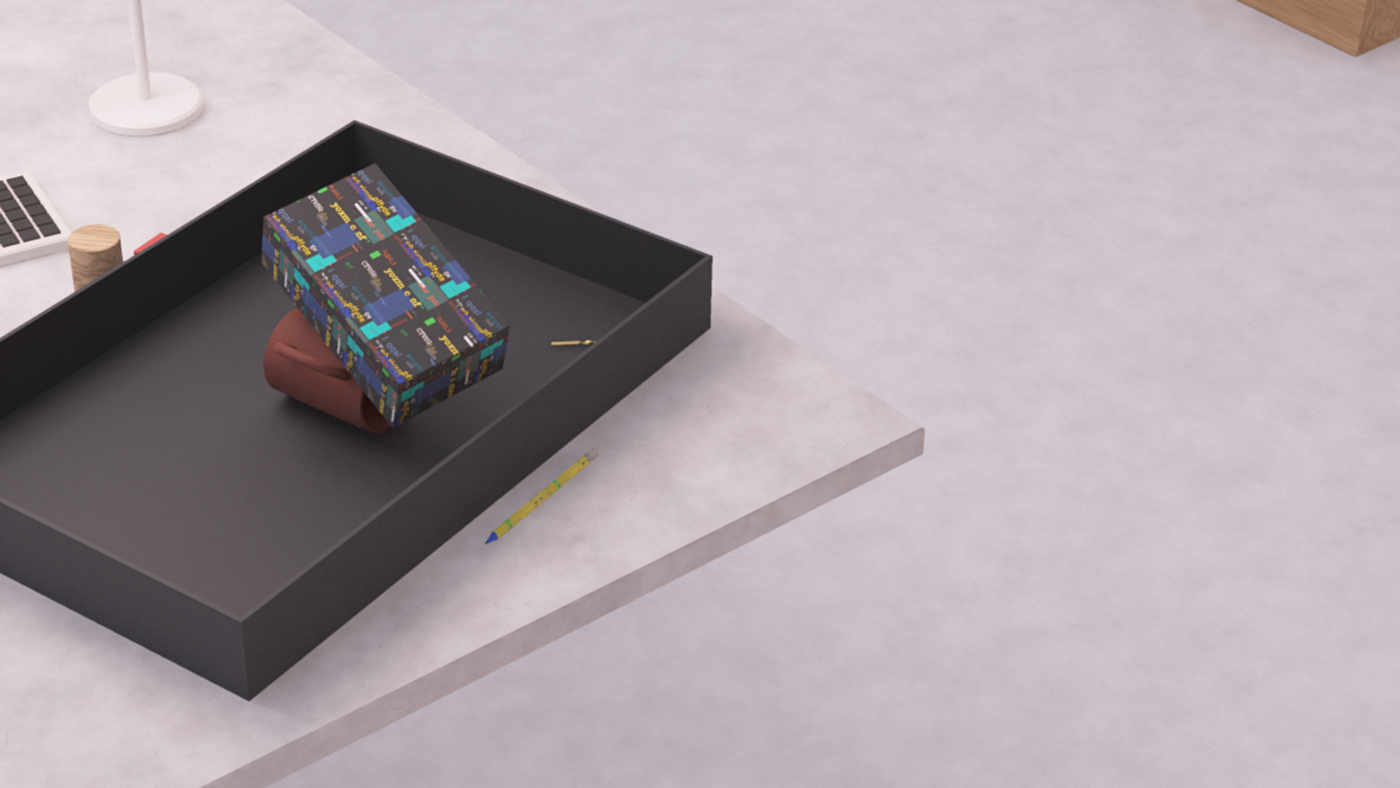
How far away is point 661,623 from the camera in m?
3.042

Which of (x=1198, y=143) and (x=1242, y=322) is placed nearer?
(x=1242, y=322)

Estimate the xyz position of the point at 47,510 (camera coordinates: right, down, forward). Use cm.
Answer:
(-51.4, 9.2, 213.1)

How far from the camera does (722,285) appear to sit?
3.616 metres

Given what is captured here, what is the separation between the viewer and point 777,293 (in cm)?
360.3

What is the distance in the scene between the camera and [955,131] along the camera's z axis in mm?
3969

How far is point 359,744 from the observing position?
2.869m

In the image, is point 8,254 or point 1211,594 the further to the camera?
point 1211,594

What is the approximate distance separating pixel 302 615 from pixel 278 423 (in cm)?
29.6

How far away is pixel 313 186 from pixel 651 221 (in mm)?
1299

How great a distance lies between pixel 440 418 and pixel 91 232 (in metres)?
0.350

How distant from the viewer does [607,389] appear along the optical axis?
7.378 ft

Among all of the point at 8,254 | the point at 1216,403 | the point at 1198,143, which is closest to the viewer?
the point at 8,254

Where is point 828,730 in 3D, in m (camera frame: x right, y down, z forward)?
(0.138, 0.361, 2.903)

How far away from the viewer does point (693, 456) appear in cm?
221.3

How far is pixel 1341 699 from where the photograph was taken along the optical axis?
2.962 metres

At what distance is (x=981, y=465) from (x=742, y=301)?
45.7cm
